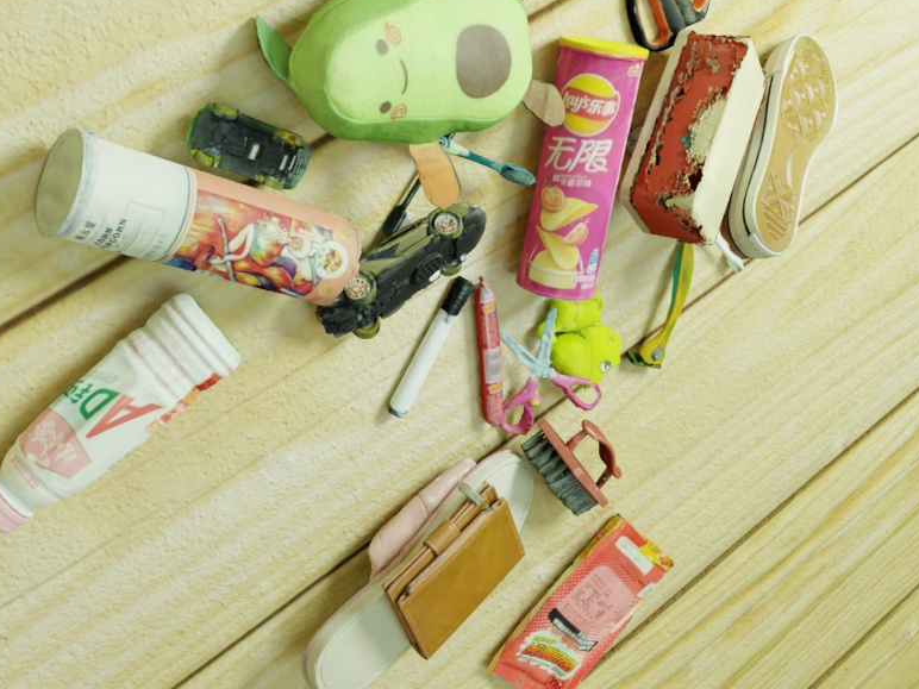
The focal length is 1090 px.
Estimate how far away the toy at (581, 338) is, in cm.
100.1
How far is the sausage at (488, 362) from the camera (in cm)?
95.5
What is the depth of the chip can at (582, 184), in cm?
90.3
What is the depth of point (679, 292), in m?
1.042
